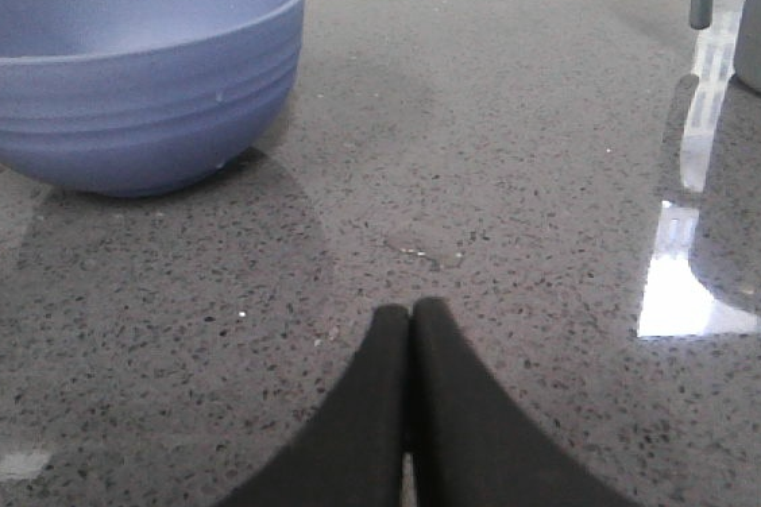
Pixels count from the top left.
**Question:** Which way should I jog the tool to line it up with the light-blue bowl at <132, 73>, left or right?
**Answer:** left

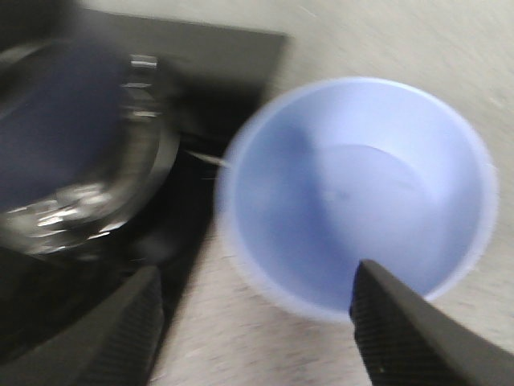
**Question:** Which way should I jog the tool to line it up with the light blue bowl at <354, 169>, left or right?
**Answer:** right

